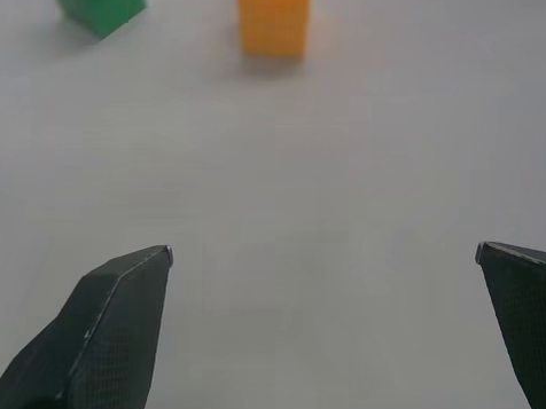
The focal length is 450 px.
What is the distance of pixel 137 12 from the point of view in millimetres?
222

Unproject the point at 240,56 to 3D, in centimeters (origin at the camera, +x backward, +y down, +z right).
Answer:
(-20.7, -6.7, -1.5)

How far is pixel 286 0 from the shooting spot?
0.18m

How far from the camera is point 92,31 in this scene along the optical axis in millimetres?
218

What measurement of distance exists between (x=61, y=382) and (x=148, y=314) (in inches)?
1.13

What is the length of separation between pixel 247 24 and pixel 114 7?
6.5 centimetres

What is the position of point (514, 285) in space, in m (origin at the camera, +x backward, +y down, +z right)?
(-0.083, 0.015, 0.045)

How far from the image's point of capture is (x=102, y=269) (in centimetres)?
8.1

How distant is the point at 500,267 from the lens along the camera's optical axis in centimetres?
9.0

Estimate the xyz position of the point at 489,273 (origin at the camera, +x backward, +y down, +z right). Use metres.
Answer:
(-0.095, 0.015, 0.046)

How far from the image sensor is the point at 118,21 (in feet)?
0.71

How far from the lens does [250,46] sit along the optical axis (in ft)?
0.67

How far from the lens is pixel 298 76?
0.651ft

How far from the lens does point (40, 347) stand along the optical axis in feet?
0.20
